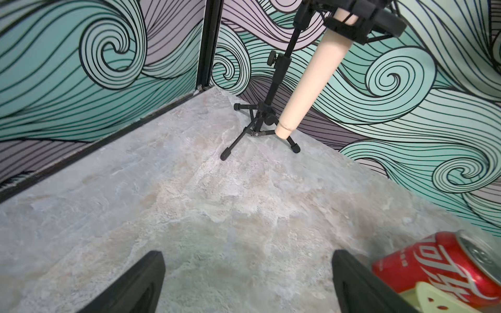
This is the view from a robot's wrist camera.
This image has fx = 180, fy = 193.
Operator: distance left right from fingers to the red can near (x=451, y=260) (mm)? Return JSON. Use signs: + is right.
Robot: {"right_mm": 202}
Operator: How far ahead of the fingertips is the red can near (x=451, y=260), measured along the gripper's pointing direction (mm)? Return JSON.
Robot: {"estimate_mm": 50}
